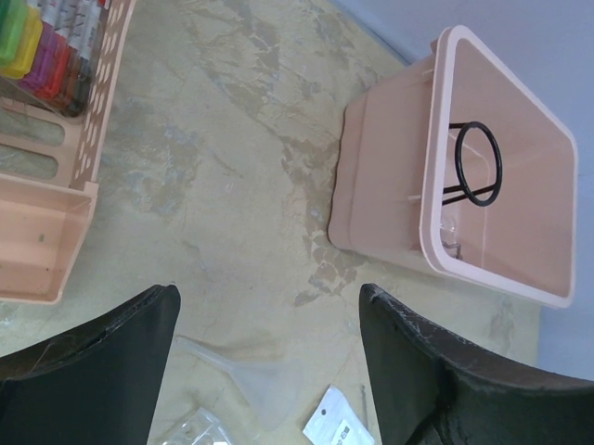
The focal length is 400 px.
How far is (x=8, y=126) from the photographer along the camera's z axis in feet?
0.841

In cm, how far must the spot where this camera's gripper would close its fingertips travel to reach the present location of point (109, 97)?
14.8

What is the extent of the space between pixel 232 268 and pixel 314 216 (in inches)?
4.28

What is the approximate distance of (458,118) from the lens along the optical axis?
0.473 meters

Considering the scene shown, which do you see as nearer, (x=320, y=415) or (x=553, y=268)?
(x=320, y=415)

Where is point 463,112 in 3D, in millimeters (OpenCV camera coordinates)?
(190, -126, 460)

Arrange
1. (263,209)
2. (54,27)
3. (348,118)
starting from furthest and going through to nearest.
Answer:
(348,118), (263,209), (54,27)

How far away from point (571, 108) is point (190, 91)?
0.557 m

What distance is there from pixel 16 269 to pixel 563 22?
22.67 inches

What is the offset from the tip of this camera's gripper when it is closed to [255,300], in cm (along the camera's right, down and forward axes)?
(-2.7, 4.6, 22.1)

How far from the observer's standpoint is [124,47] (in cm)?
31.0

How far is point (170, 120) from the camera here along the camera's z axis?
328mm

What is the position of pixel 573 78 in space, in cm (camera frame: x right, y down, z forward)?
(36.3, -19.0, 53.0)

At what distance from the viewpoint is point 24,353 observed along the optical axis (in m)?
0.080

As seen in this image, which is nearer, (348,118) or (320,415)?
(320,415)

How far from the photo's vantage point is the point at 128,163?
305 millimetres

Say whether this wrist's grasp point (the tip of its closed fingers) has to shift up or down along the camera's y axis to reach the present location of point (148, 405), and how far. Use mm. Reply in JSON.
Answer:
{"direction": "down", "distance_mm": 28}

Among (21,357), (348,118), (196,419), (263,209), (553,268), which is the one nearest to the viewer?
(21,357)

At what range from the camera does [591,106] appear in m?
0.579

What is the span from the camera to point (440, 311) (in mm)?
548

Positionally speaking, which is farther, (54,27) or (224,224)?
(224,224)

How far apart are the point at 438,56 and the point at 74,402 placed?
348 millimetres

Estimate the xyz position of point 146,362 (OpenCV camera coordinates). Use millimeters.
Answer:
(-44, 40, 113)

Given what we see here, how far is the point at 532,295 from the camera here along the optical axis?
40.0 cm

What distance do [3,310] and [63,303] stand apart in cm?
3.5

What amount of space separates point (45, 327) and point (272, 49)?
31.5 cm

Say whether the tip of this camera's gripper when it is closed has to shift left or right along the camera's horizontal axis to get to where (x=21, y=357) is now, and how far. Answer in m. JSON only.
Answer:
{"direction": "left", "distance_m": 0.043}
